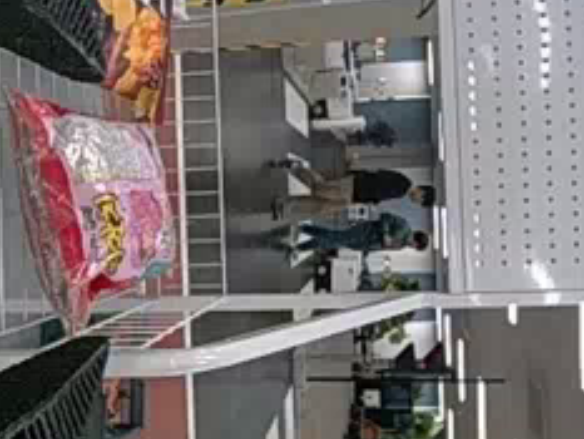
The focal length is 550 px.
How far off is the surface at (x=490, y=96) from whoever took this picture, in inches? It's roughly 21.3 in from the lens.
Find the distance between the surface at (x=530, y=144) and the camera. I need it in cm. The surface at (x=530, y=144) sits about 53.5 cm away.
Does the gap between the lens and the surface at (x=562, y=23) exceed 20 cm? Yes
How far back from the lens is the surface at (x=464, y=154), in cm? Roughly 54.2 cm from the viewpoint.
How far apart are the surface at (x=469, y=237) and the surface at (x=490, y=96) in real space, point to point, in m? Roughly 0.145 m in a straight line.
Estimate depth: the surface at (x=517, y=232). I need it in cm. Approximately 53.3 cm.
